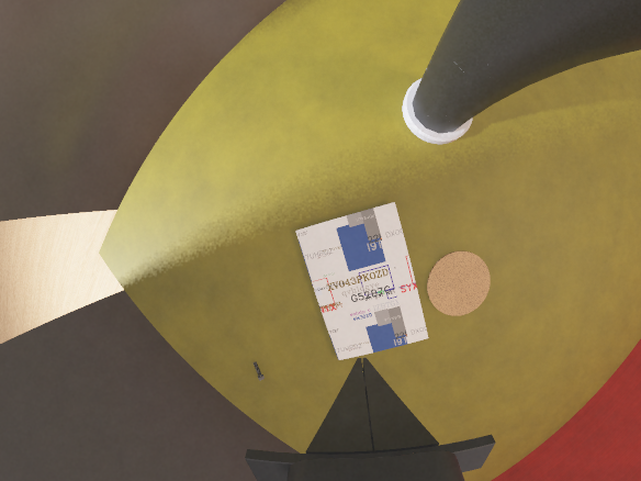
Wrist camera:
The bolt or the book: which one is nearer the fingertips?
book
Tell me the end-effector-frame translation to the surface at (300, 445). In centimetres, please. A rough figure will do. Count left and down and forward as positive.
[10, 34, 15]
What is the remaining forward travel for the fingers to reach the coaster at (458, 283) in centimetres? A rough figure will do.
18
